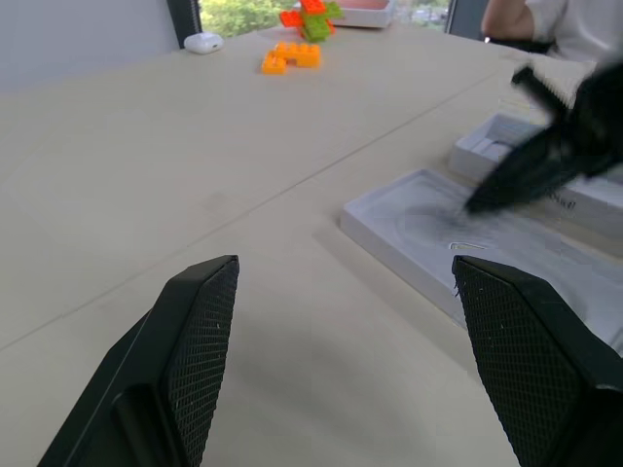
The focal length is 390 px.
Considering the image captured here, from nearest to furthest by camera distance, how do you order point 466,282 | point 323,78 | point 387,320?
point 466,282 < point 387,320 < point 323,78

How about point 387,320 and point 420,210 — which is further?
point 420,210

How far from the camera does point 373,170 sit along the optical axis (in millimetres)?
324

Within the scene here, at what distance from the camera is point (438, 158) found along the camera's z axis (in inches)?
13.52

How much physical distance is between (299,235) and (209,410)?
191 millimetres

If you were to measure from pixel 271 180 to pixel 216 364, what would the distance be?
0.242 metres

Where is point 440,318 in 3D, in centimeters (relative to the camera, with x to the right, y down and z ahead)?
(7.0, 4.6, 21.5)

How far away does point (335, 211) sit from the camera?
0.927 feet

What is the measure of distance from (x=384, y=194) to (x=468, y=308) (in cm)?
20.1

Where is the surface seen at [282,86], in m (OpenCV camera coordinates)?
(-0.039, -0.183, 0.462)

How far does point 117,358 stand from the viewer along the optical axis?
0.204 ft

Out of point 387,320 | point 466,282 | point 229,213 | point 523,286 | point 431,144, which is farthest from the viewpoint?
point 431,144

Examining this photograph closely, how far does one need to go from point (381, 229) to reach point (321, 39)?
1.509 feet

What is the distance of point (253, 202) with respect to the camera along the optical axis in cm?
28.9

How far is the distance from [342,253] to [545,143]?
5.50 inches

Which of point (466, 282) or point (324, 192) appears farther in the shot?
point (324, 192)

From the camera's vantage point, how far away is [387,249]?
0.786 ft

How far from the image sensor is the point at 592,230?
0.273m

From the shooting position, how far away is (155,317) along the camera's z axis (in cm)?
6.8

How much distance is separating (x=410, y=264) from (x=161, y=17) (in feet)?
2.521

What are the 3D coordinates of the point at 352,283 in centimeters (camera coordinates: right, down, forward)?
(2.3, 2.8, 23.2)

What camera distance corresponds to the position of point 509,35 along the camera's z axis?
908 mm

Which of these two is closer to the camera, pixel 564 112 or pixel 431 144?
pixel 564 112
